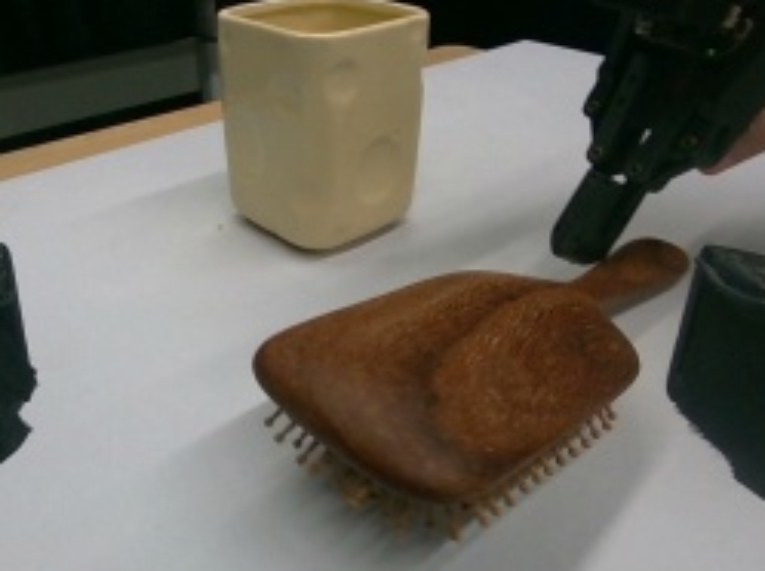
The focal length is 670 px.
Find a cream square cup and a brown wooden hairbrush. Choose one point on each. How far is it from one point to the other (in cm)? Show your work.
Cream square cup: pixel (324, 50), depth ≈ 28.1 cm
Brown wooden hairbrush: pixel (496, 400), depth ≈ 18.2 cm
Gap across the image ≈ 13.9 cm
Depth gap = 28.1 - 18.2 = 9.9 cm
Total distance = sqrt(gap across the image^2 + depth gap^2) = sqrt(13.9^2 + 9.9^2) = 17.1 cm
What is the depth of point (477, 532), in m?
0.204
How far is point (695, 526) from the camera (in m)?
0.206
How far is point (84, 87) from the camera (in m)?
1.772
